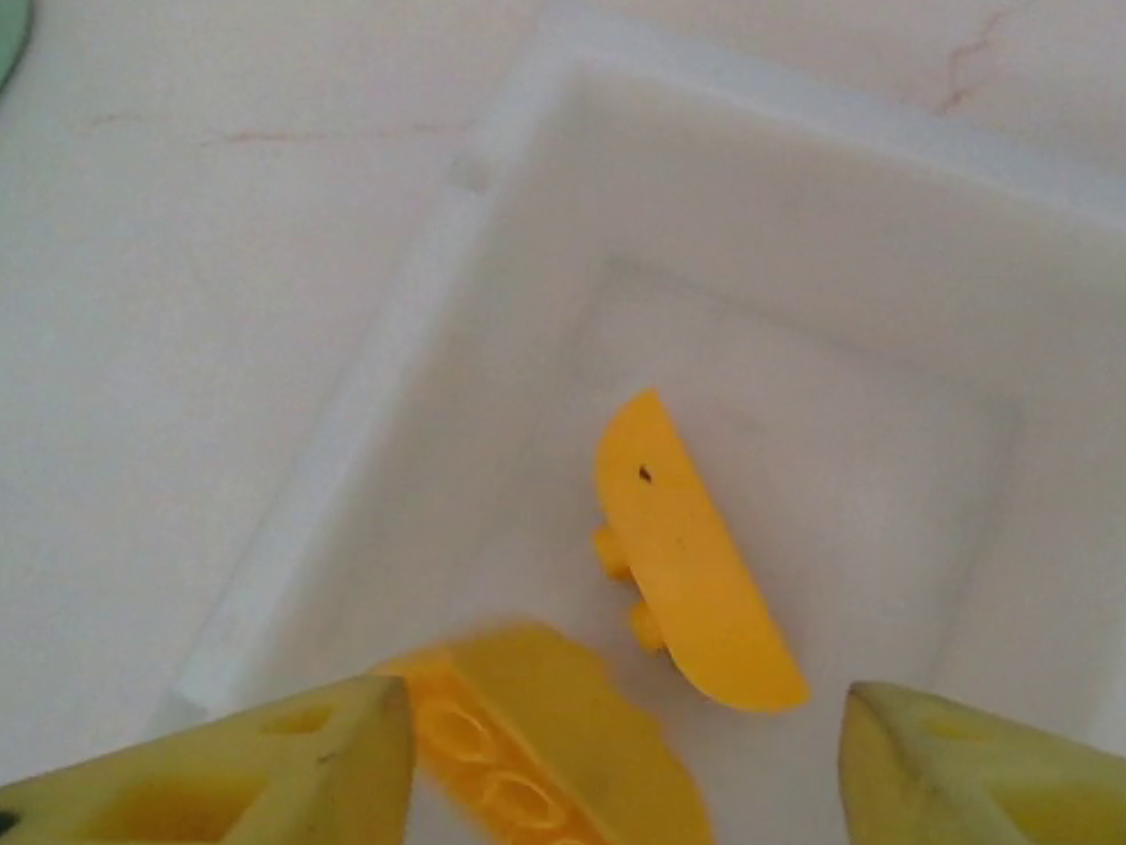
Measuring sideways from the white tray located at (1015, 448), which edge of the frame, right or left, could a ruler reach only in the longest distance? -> Left.
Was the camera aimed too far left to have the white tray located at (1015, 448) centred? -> Yes.
